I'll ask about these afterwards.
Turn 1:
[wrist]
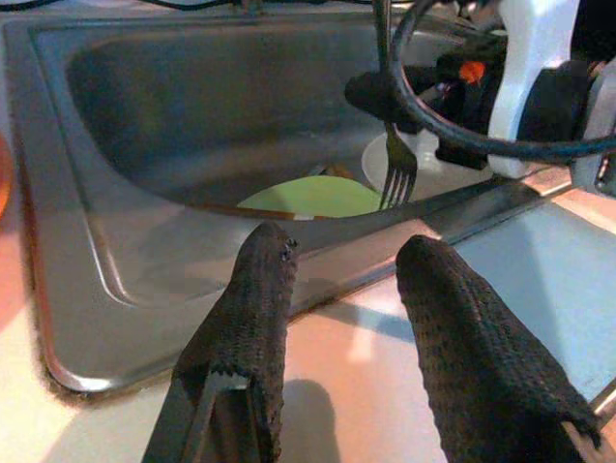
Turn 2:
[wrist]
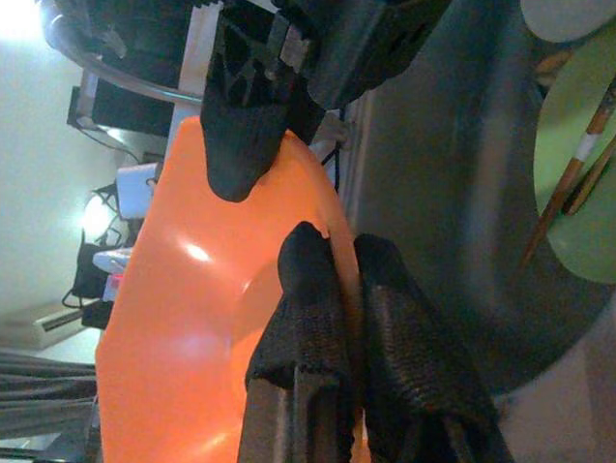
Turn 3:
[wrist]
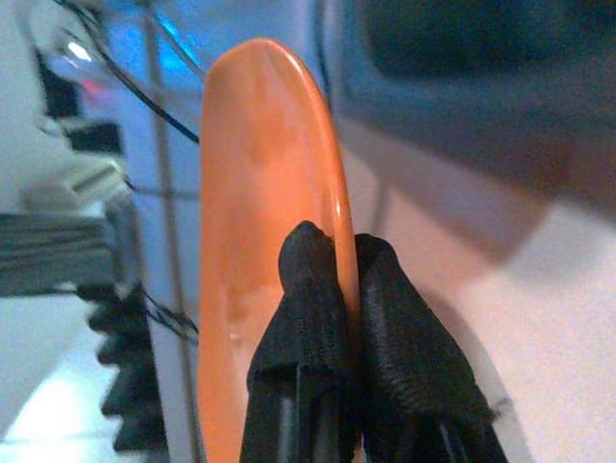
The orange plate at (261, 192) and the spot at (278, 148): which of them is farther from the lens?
the orange plate at (261, 192)

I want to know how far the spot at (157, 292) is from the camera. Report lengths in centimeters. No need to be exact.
49 centimeters

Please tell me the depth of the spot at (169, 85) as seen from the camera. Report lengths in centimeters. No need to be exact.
41 centimeters

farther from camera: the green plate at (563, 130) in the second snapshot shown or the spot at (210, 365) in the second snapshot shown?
the green plate at (563, 130) in the second snapshot shown

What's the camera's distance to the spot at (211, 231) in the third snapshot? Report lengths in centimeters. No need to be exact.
24 centimeters

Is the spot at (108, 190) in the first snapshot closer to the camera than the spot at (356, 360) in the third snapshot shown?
no

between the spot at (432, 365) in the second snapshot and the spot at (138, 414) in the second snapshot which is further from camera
the spot at (138, 414) in the second snapshot

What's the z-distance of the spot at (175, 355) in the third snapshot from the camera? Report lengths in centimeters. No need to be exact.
53 centimeters

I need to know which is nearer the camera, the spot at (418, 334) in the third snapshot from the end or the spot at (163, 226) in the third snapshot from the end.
the spot at (418, 334) in the third snapshot from the end

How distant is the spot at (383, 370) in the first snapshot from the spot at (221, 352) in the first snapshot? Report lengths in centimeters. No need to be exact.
7 centimeters

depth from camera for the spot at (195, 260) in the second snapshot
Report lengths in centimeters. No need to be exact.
22 centimeters

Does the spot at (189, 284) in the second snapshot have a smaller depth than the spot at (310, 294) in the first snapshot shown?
no

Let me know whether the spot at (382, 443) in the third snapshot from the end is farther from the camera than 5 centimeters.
yes

